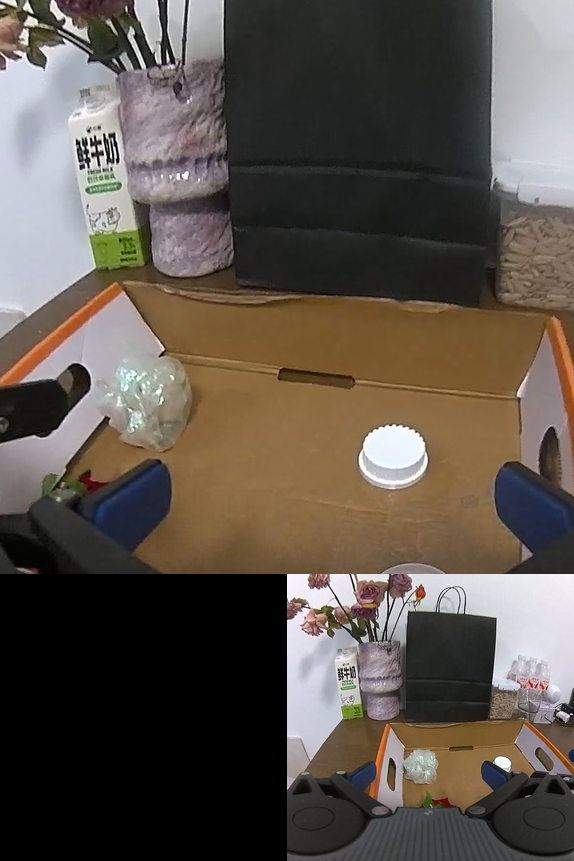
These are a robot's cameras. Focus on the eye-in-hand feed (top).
1. How much distance lies between the crumpled iridescent plastic wad at (147, 402) and the open cardboard box at (368, 318), point to point?
A: 156mm
B: 730mm
C: 338mm
D: 72mm
A
2. Report the depth value at the crumpled iridescent plastic wad at (147, 402).
A: 118mm
B: 492mm
C: 190mm
D: 306mm
D
3. What depth would a depth sensor at the camera report for the white ribbed cap at (393, 457)?
A: 174mm
B: 430mm
C: 274mm
C
